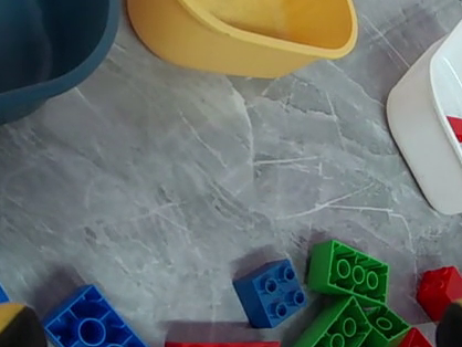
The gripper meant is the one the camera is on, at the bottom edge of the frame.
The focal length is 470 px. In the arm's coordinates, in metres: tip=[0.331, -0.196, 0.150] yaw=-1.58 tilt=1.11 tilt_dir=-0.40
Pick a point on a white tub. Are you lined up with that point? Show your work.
White tub: pixel (428, 140)
Where the gripper would land if lowered vertically: (76, 324)
Error right in the image ≈ 0.281 m
Error up in the image ≈ 0.156 m
Image right, in the arm's axes = (cos(yaw), sin(yaw)) = (cos(-1.58), sin(-1.58)) = (-0.009, -1.000)
Image up, in the arm's axes = (-sin(yaw), cos(yaw)) = (1.000, -0.009)
Move = error right · image right + error up · image up = 0.281 · (-0.009, -1.000) + 0.156 · (1.000, -0.009) = (0.153, -0.282) m
Goal = tip + move = (0.331, -0.196) + (0.153, -0.282) = (0.484, -0.478) m
Distance to move = √(0.153² + (-0.282)²) = 0.321 m
Lined up (within 0.02 m)? 0.321 ≥ 0.02, so no
